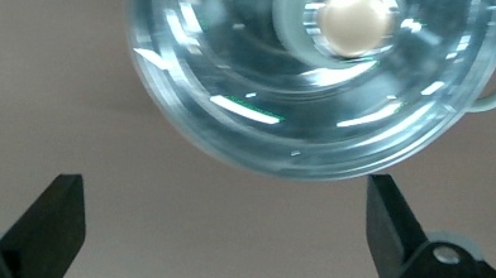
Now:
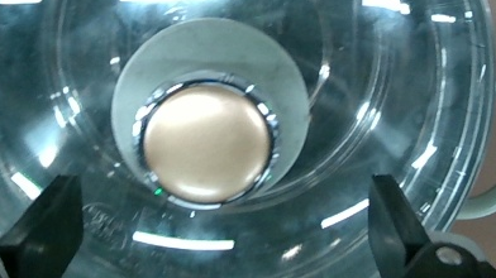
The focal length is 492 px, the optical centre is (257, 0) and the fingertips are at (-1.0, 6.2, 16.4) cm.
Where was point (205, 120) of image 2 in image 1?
[360, 7]
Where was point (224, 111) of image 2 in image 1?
[371, 3]
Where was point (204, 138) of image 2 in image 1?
[358, 18]
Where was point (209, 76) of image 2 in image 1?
out of view
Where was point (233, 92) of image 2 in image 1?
out of view
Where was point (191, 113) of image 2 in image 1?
[352, 1]
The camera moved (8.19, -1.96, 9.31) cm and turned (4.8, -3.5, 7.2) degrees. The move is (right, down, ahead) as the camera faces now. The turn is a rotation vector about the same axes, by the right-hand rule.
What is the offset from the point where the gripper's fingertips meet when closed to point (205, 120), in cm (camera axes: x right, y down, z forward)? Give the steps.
Match in image 1: (360, 7)
Lens distortion: small
Without the rotation = (360, 7) rotated by (-4.8, 3.5, -7.2) degrees = (395, 34)
Shift in x = 395 - 205 = 190 px
Pixels from centre = 395 - 257 = 138 px
Depth = (focal length * move right - pixels from centre * move ahead) / shift = (492 * 8.19 - 138 * 9.31) / 190 = (4029.48 - 1284.78) / 190 = 2744.7 / 190 = 14.4 cm
Right of the camera = (x - centre x) * depth / focal length = (205 - 257) * 14.4 / 492 = -1.5 cm
Down from the camera = (y - centre y) * depth / focal length = (120 - 0) * 14.4 / 492 = 3.5 cm
From the fingertips = (right, down, depth) - fingertips = (-1.5, 3.5, 14.4) - (-1.0, 6.2, 16.4) = (-0.5, -2.7, -2.0) cm
Would the fingertips close on that exact spot? no
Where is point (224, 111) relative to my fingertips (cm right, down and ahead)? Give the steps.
Match in image 1: (371, 3)
Lens distortion: small
Without the rotation = (371, 3) rotated by (-4.8, 3.5, -7.2) degrees = (406, 28)
Shift in x = 406 - 224 = 182 px
Pixels from centre = 406 - 257 = 149 px
Depth = (focal length * move right - pixels from centre * move ahead) / shift = (492 * 8.19 - 149 * 9.31) / 182 = (4029.48 - 1387.19) / 182 = 2642.29 / 182 = 14.5 cm
Right of the camera = (x - centre x) * depth / focal length = (224 - 257) * 14.5 / 492 = -1.0 cm
Down from the camera = (y - centre y) * depth / focal length = (111 - 0) * 14.5 / 492 = 3.3 cm
From the fingertips = (right, down, depth) - fingertips = (-1.0, 3.3, 14.5) - (-1.0, 6.2, 16.4) = (0.0, -2.9, -1.9) cm
Would the fingertips close on that exact spot? no
